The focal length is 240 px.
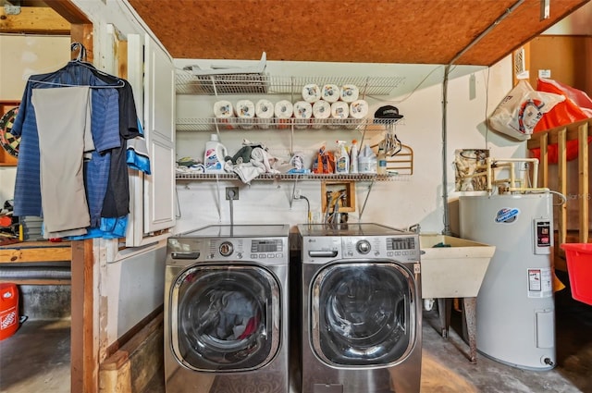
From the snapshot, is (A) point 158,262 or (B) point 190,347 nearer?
(B) point 190,347

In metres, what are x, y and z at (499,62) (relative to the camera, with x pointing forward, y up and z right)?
(2.41, 1.35, 2.04)

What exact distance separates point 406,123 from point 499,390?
2125mm

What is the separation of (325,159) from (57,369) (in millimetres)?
2451

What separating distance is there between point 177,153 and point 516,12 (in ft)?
9.49

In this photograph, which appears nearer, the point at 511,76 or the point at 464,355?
the point at 464,355

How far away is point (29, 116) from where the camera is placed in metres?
1.23

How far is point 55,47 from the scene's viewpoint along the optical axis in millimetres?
2283

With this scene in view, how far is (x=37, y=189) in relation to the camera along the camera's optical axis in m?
1.23

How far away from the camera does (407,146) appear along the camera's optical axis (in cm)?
237

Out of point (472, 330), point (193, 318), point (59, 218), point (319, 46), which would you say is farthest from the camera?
point (319, 46)

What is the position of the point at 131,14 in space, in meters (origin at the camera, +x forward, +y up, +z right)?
(1.60, 1.21, -1.09)

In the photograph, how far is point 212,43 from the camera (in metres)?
2.04

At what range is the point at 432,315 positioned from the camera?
7.64 feet

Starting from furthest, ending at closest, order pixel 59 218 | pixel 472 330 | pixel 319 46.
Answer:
pixel 319 46 > pixel 472 330 > pixel 59 218

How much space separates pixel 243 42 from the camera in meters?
2.03

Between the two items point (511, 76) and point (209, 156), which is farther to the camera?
point (511, 76)

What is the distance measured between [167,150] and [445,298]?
2406mm

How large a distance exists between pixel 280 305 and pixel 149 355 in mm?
984

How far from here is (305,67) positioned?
2.31 meters

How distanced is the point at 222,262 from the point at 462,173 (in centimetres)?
238

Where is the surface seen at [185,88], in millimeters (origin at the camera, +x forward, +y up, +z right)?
(2215, 998, -1019)

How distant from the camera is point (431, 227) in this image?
7.84 feet
